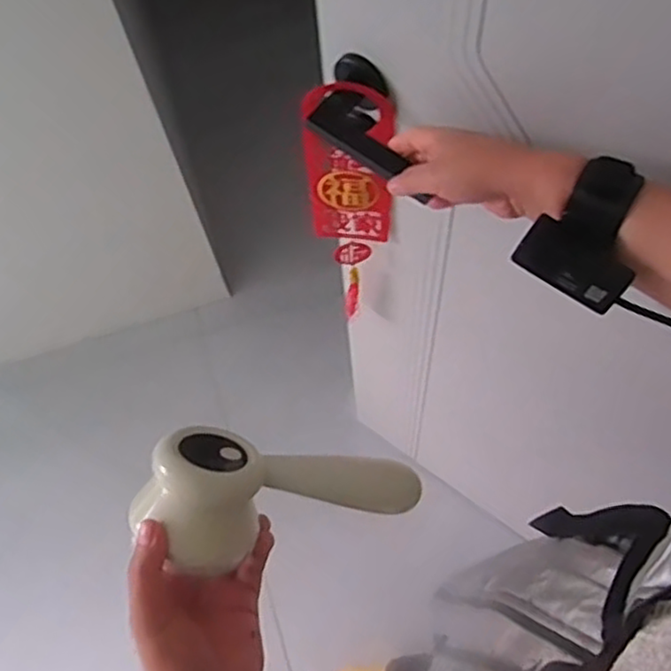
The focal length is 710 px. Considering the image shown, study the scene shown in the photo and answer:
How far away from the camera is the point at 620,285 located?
1.430ft

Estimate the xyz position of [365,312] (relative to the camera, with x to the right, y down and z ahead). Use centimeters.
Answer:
(4.2, -3.3, 100.2)

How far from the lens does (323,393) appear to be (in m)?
1.69

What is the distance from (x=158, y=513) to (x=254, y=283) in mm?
1272

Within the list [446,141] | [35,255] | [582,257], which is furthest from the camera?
[35,255]

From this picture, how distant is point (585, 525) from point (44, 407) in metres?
1.39

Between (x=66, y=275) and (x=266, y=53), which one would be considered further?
(x=266, y=53)

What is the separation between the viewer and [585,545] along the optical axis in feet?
1.38

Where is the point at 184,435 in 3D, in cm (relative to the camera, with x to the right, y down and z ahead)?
(-9.1, 6.0, 42.5)

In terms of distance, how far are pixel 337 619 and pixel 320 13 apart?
1.24m

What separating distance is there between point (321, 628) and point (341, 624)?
0.04 m

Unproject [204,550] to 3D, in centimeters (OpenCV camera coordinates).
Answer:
(-7.6, 12.3, 40.6)

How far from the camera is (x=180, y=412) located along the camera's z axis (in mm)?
1647

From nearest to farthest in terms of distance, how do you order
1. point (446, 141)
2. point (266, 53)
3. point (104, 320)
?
point (446, 141)
point (104, 320)
point (266, 53)

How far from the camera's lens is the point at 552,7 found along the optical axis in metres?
0.45

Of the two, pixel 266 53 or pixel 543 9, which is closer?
pixel 543 9

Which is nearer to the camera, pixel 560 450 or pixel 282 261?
pixel 560 450

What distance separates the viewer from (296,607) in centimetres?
146.9

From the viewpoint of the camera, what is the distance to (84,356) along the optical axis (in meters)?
1.54

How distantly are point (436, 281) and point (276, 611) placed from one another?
919 mm

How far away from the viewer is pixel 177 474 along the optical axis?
1.307 ft

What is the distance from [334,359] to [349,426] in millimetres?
164

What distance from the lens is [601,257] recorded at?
0.44 metres
